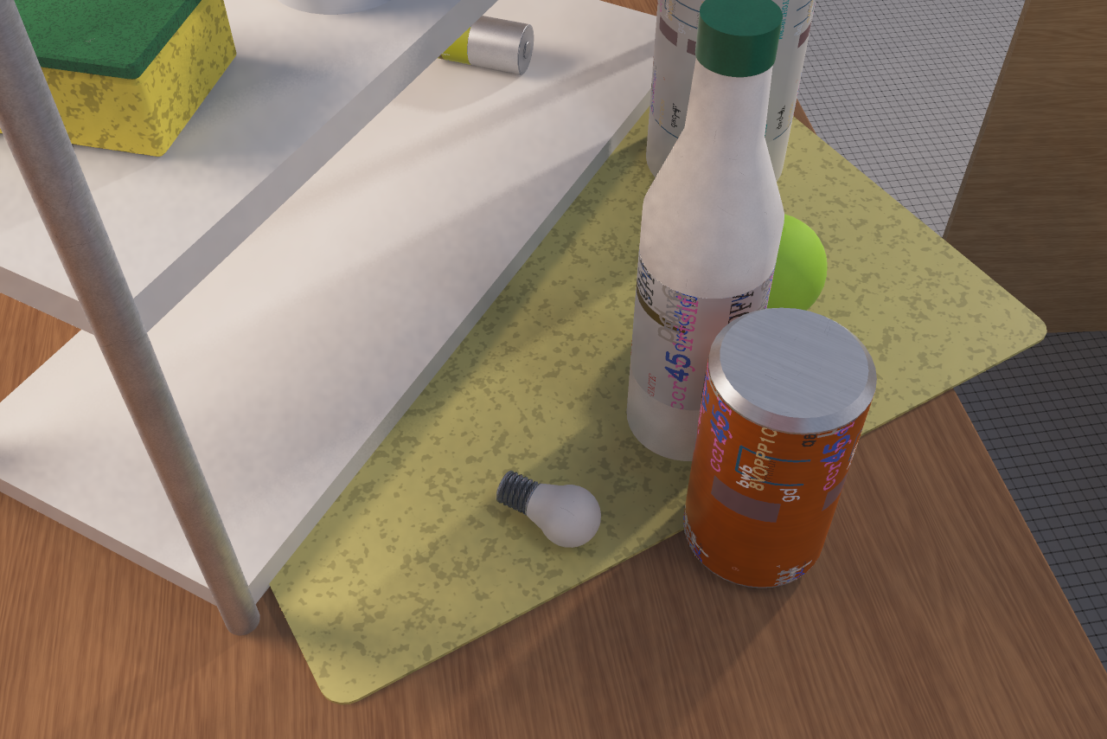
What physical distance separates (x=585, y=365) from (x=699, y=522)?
0.436ft

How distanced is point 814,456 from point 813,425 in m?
0.018

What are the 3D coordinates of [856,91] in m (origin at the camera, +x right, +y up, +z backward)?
(0.622, 0.571, -2.288)

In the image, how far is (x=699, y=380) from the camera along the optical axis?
51.1 cm

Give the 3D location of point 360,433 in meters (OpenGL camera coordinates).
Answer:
(-0.096, -0.032, -0.551)

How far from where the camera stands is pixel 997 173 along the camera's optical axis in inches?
62.06

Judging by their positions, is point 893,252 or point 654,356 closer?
point 654,356

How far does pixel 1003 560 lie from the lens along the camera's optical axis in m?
0.522

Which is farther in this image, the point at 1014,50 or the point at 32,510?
the point at 1014,50

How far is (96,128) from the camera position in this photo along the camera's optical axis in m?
0.401

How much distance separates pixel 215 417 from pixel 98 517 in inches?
2.90

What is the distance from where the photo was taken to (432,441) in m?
0.566

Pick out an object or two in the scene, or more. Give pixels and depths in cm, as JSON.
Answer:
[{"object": "battery", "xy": [494, 45], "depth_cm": 73.3}, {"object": "can", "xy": [774, 443], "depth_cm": 42.7}]

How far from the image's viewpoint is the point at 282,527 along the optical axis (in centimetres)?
51.5

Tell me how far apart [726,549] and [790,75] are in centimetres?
29.1

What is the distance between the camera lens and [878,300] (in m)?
0.632

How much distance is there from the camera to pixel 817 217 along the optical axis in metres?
0.679

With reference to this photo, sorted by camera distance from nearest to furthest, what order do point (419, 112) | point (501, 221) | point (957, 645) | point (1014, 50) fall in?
1. point (957, 645)
2. point (501, 221)
3. point (419, 112)
4. point (1014, 50)
